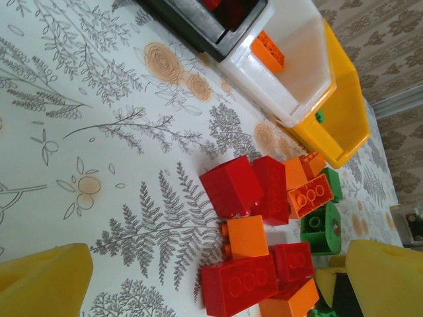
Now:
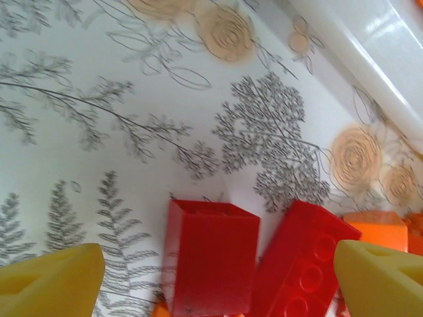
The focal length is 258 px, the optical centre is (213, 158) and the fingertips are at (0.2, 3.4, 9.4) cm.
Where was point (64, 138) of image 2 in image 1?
[154, 148]
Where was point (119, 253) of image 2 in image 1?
[196, 204]
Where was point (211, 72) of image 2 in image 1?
[199, 106]
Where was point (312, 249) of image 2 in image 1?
[272, 176]
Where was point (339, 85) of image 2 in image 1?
[247, 105]
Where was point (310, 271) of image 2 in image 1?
[275, 186]
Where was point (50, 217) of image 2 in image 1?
[162, 191]
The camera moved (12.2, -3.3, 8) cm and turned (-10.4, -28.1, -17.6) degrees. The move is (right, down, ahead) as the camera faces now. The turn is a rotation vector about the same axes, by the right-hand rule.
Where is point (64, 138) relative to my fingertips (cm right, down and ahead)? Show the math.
Match in image 1: (154, 148)
Lens distortion: small
With the camera's turn undone = (154, 148) rotated by (10.4, 28.1, 17.6) degrees = (295, 101)
Disparity in x = 295 - 64 = 231 px
Pixels from centre = 295 - 213 = 82 px
Depth = (focal length × move right - pixels from centre × move ahead) / disparity = (258 × 12.2 - 82 × 8) / 231 = (3147.6 - 656) / 231 = 2491.6 / 231 = 10.8 cm
Right of the camera = (x - centre x) × depth / focal length = (64 - 213) × 10.8 / 258 = -6.2 cm
Down from the camera = (y - centre y) × depth / focal length = (138 - 158) × 10.8 / 258 = -0.8 cm
Offset = (right, down, depth) - fingertips = (-6.2, -0.8, 10.8) - (0.2, 3.4, 9.4) = (-6.4, -4.2, 1.4) cm
Between the fingers? no
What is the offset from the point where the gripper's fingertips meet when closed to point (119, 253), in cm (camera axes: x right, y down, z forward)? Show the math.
Match in image 1: (196, 204)
Lens distortion: small
With the camera's turn undone = (196, 204) rotated by (10.4, 28.1, 17.6) degrees = (320, 171)
Disparity in x = 320 - 119 = 201 px
Pixels from centre = 320 - 213 = 107 px
Depth = (focal length × move right - pixels from centre × move ahead) / disparity = (258 × 12.2 - 107 × 8) / 201 = (3147.6 - 856) / 201 = 2291.6 / 201 = 11.4 cm
Right of the camera = (x - centre x) × depth / focal length = (119 - 213) × 11.4 / 258 = -4.2 cm
Down from the camera = (y - centre y) × depth / focal length = (253 - 158) × 11.4 / 258 = 4.2 cm
Offset = (right, down, depth) - fingertips = (-4.2, 4.2, 11.4) - (0.2, 3.4, 9.4) = (-4.4, 0.8, 2.0) cm
Between the fingers? maybe
